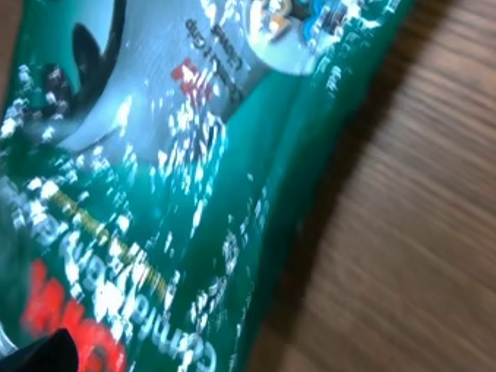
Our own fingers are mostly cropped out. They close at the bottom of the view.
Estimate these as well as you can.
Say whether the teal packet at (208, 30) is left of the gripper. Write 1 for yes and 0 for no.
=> 1
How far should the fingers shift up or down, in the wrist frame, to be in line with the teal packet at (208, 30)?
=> 2.2 inches up
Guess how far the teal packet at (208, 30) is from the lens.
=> 4.8 inches
